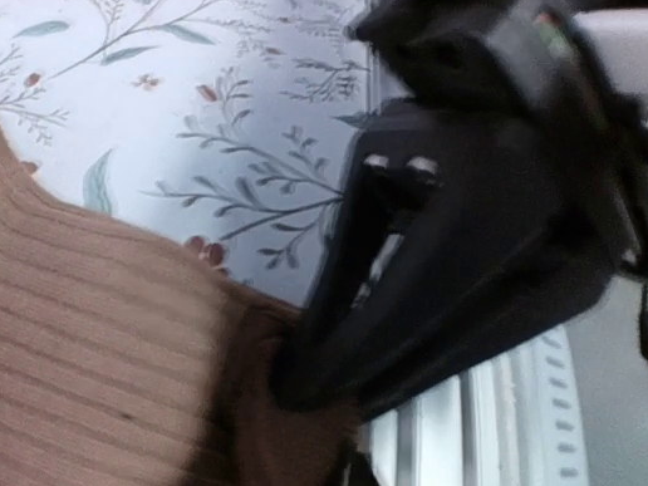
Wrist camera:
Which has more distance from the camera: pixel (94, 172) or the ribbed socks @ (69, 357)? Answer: pixel (94, 172)
